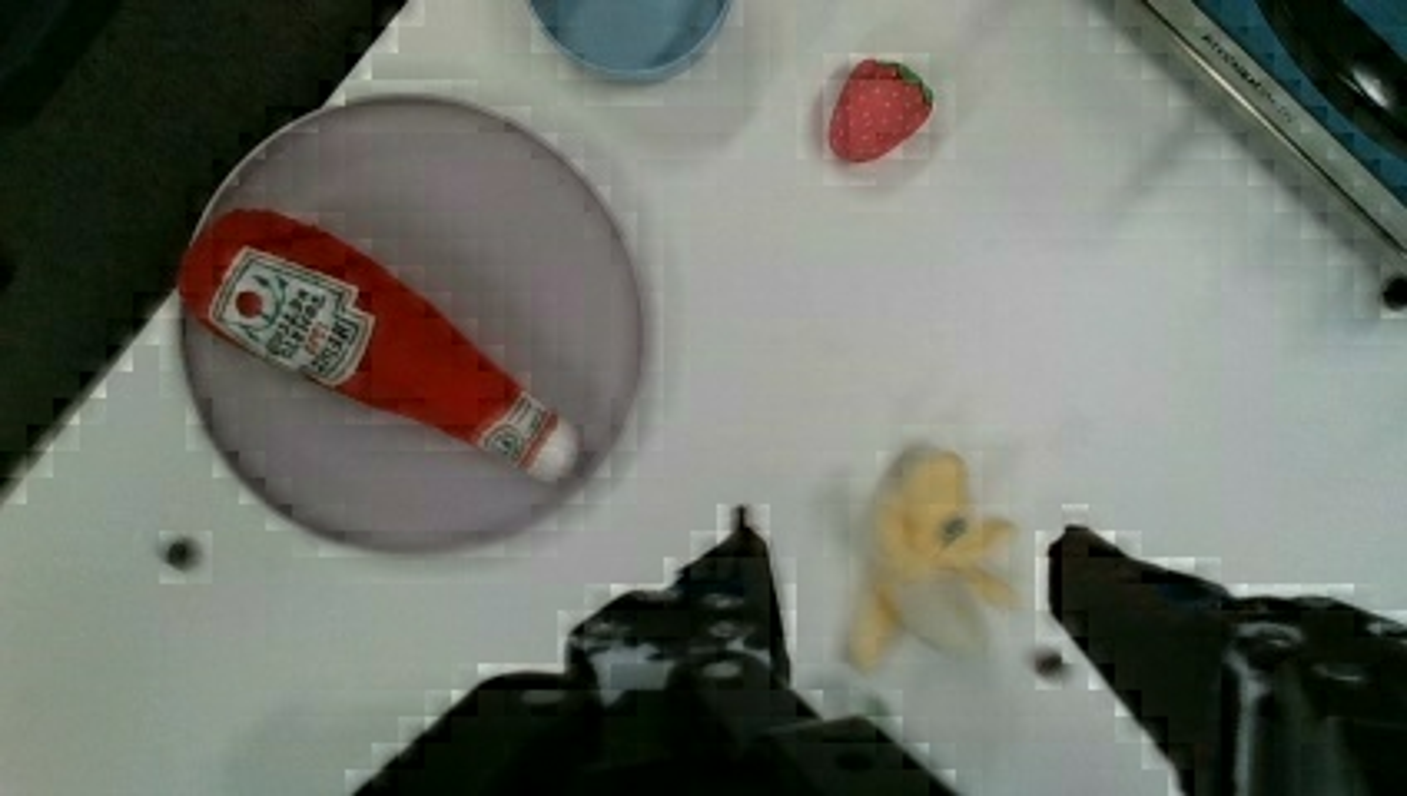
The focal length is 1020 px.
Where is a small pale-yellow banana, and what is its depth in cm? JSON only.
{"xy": [930, 548], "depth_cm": 57.4}
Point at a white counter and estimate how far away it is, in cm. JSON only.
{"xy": [1030, 349], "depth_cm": 57.9}
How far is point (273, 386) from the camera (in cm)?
56.6
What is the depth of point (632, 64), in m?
0.562
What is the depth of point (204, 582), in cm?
57.0
